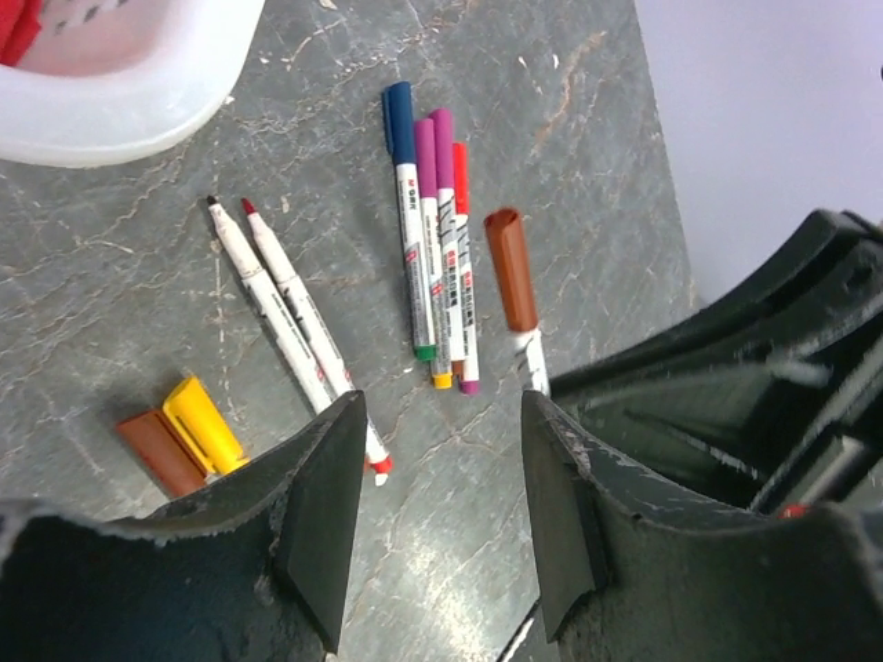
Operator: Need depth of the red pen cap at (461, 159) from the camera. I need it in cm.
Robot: 29.7
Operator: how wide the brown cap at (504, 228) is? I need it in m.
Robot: 0.011
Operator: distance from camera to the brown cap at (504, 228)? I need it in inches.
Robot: 6.6
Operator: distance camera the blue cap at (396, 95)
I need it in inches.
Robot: 10.5
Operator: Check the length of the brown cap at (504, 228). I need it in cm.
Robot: 4.1
